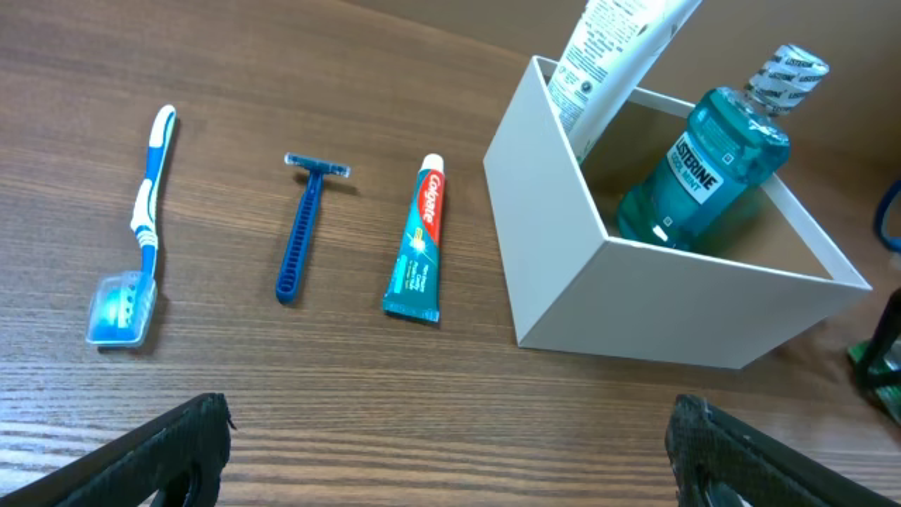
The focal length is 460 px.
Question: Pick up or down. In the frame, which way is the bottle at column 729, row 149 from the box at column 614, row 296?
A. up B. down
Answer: A

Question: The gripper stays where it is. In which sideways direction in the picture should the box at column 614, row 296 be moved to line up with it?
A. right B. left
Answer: B

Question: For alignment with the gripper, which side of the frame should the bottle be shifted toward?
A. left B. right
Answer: A

